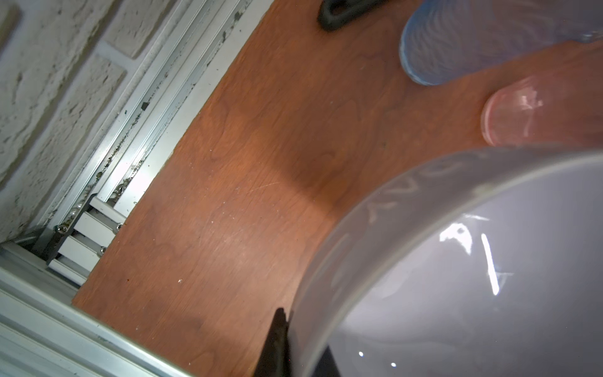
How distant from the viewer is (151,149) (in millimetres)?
214

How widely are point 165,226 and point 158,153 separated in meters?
0.07

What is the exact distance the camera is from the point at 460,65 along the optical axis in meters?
0.16

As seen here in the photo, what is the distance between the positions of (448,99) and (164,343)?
0.38 m

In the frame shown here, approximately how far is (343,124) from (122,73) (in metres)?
0.21

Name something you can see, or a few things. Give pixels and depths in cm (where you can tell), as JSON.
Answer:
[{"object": "grip", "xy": [274, 352], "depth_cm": 6.8}, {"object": "bowl", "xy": [473, 277]}]

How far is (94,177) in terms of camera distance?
0.22 metres

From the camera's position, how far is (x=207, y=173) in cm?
20.5

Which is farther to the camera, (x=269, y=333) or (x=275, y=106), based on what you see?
(x=275, y=106)

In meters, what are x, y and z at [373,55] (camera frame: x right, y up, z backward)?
(0.074, 0.125, -0.203)

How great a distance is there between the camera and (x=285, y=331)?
0.08m

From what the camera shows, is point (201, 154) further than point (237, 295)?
No

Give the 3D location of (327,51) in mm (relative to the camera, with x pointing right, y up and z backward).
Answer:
(29, 126, -198)

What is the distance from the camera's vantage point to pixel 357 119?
0.692 feet

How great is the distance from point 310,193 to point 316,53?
0.408ft

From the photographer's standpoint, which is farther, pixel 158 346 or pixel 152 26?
pixel 158 346

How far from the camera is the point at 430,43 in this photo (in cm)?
16.7

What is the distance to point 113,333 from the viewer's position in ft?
0.72
